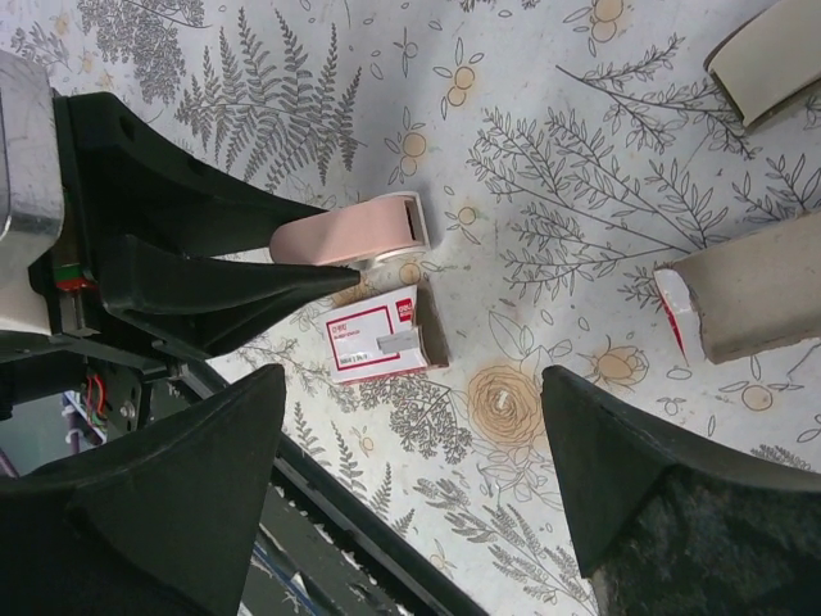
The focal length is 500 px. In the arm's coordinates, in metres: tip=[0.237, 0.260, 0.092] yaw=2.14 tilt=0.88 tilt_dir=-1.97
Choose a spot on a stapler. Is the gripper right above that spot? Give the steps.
Stapler: pixel (765, 67)
Spot straight below the gripper: (526, 326)
Error right in the image ~ 0.078 m
Error up in the image ~ 0.087 m
Image right, in the arm's axes = (cos(yaw), sin(yaw)) = (cos(2.14), sin(2.14)) = (-0.539, 0.842)
Image up, in the arm's axes = (-sin(yaw), cos(yaw)) = (-0.842, -0.539)
Move = error right * image right + error up * image up = 0.078 * (-0.539, 0.842) + 0.087 * (-0.842, -0.539) = (-0.115, 0.019) m
Goal = tip + move = (0.237, 0.260) + (-0.115, 0.019) = (0.122, 0.279) m
Distance to move = sqrt((-0.115)**2 + 0.019**2) = 0.117 m
Lined up (within 0.02 m)? 0.117 >= 0.02, so no
